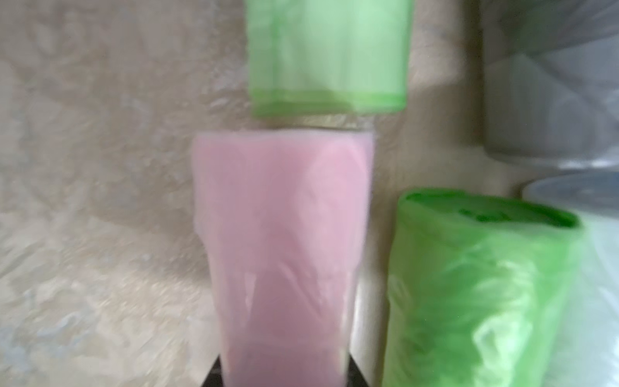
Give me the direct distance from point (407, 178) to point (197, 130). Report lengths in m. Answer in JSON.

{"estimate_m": 0.081}

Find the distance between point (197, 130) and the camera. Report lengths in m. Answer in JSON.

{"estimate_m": 0.092}

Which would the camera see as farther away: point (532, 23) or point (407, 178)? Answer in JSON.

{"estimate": "point (407, 178)"}

